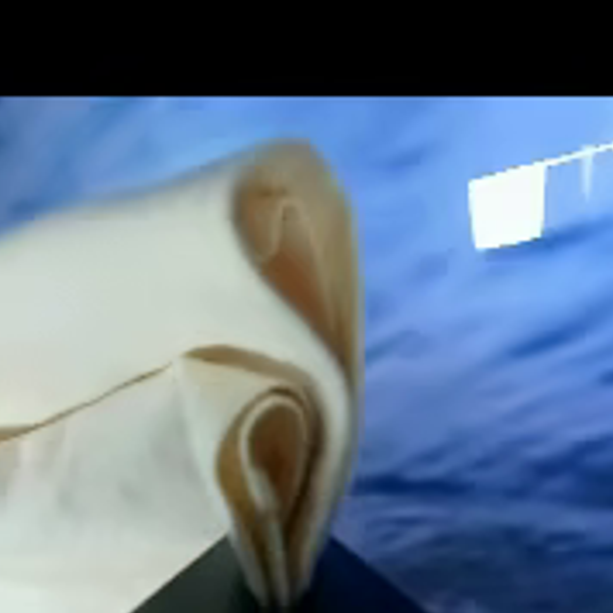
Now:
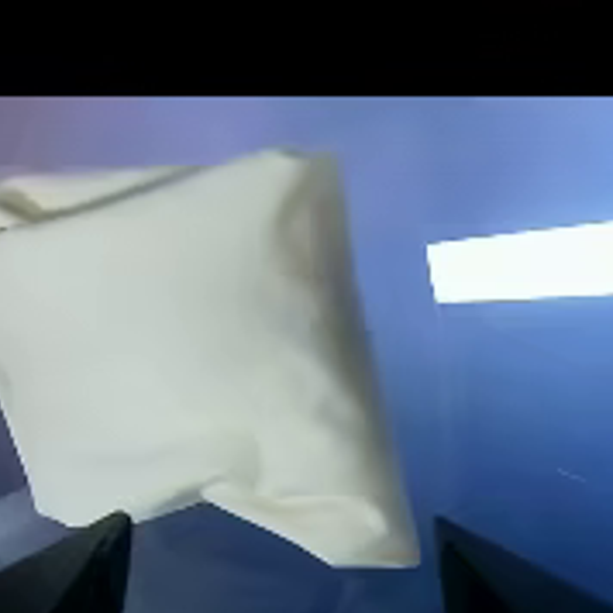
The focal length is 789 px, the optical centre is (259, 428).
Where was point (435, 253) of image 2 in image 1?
moved
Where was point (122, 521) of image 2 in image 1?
on the gripper
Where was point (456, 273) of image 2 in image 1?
moved
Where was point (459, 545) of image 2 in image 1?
on the gripper
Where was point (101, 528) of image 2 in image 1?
on the gripper
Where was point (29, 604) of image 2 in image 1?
on the gripper
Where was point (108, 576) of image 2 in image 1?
on the gripper
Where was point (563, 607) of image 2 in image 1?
on the gripper
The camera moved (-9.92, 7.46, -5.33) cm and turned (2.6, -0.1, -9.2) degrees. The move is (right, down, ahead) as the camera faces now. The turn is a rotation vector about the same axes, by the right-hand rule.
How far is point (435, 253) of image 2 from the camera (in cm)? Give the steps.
Same point in image 1: it moved, so can't triangulate
Depth by eye ~ 27.4 cm
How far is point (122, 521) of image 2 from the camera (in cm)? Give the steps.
Same point in image 1: it moves with the camera, so can't triangulate
Depth by eye ~ 16.2 cm
